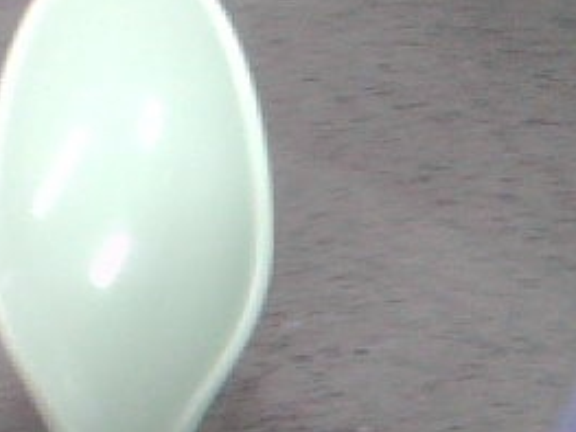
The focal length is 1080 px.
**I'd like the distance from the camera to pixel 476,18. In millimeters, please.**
about 502 mm

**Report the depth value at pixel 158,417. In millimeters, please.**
about 116 mm

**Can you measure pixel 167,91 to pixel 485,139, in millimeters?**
about 363 mm

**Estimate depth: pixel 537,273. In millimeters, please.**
about 434 mm

